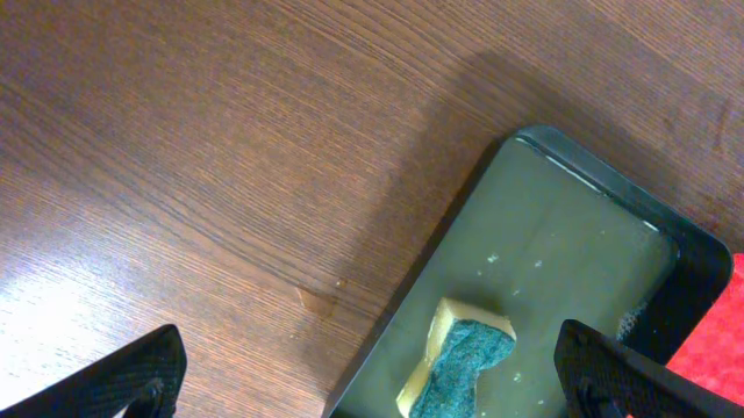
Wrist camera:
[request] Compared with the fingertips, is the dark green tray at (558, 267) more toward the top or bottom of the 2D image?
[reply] Top
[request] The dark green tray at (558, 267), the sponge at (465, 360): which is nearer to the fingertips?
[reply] The sponge
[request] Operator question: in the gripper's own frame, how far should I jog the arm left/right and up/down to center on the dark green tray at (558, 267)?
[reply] Right 0.139 m and down 0.091 m
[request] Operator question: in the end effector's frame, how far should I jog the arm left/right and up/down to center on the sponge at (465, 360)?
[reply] Right 0.064 m and down 0.135 m
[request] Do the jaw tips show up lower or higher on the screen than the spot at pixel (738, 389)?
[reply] Higher
